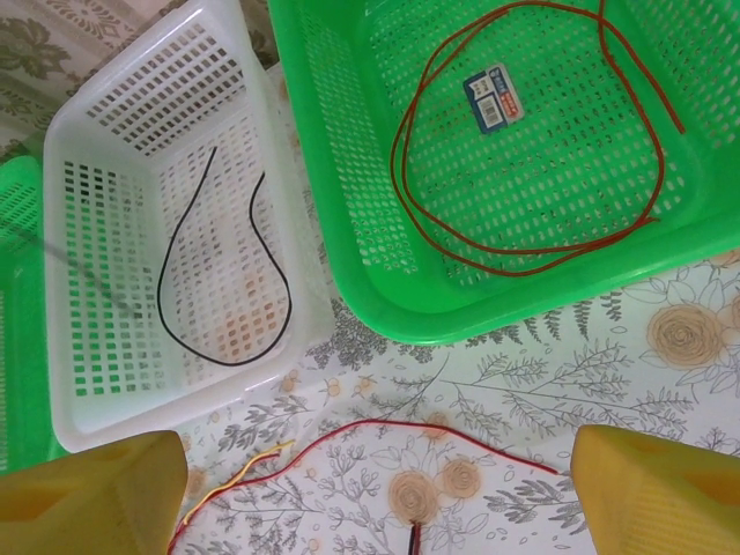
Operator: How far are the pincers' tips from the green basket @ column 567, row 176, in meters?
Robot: 0.291 meters
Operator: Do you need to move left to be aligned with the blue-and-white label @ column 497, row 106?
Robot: no
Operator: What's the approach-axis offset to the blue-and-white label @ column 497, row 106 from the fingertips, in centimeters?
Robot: 30.8 centimeters
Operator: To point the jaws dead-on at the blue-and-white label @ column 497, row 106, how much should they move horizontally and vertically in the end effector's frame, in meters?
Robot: 0.099 meters right; 0.043 meters up
